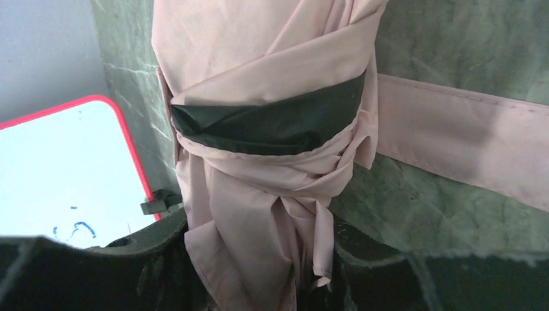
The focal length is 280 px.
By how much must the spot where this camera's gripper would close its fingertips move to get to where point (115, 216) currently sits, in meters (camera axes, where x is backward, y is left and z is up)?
(-0.159, 0.170, -0.049)

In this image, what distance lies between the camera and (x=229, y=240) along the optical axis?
78 mm

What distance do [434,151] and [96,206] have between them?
0.333 metres

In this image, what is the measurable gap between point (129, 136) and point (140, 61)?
3.07 inches

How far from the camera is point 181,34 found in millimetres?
79

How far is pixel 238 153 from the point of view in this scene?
74 mm

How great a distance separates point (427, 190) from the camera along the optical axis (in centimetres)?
10.2

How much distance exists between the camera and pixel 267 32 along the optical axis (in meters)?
0.068

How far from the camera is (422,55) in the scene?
3.53 inches

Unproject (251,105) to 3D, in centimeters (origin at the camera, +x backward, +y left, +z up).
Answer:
(-7.1, 0.6, 1.3)

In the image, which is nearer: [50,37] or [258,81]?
[258,81]

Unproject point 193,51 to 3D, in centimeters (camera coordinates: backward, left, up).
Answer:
(-7.9, 2.3, 3.0)

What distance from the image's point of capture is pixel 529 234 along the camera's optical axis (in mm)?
83

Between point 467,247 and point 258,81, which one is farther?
point 467,247

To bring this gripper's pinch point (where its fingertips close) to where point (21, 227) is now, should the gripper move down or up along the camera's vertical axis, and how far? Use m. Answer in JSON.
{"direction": "down", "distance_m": 0.061}

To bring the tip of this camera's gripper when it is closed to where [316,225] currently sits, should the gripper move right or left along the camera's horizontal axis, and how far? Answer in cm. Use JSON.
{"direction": "right", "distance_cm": 1.8}

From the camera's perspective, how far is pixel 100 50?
1.289 ft

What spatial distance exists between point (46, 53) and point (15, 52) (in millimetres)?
30

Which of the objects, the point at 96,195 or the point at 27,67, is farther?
the point at 27,67

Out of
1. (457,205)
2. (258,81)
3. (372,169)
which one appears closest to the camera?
(258,81)

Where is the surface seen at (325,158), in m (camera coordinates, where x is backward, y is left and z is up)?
(-0.079, -0.014, 0.000)

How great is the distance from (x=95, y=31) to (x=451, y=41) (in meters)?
0.444

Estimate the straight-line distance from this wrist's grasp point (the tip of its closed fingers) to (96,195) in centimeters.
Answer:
24.6

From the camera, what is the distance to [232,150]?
7.4cm

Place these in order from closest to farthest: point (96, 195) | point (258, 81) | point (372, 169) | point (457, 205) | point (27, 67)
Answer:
point (258, 81), point (457, 205), point (372, 169), point (96, 195), point (27, 67)

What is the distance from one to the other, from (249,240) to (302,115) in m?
0.037
